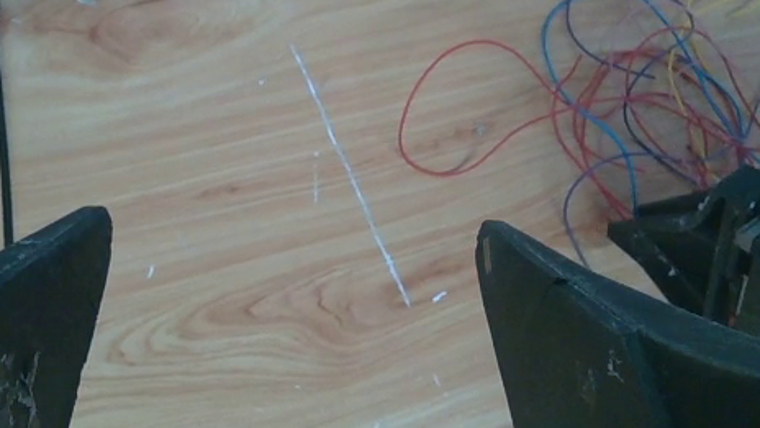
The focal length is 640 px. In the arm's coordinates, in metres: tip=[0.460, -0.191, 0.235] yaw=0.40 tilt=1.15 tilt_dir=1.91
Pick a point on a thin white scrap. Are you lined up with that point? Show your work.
Thin white scrap: pixel (313, 92)
Where the gripper would land if it went straight down: (239, 286)
Error right in the image ~ 0.039 m
Error up in the image ~ 0.116 m
Image right, in the arm's axes = (cos(yaw), sin(yaw)) = (cos(0.40), sin(0.40)) = (0.921, 0.389)
Image up, in the arm's axes = (-sin(yaw), cos(yaw)) = (-0.389, 0.921)
Move = error right * image right + error up * image up = 0.039 * (0.921, 0.389) + 0.116 * (-0.389, 0.921) = (-0.009, 0.122) m
Target = tip + move = (0.460, -0.191) + (-0.009, 0.122) = (0.451, -0.069) m
Distance to move = sqrt((-0.009)**2 + 0.122**2) = 0.122 m
Lined up (within 0.02 m)? 0.122 >= 0.02, so no
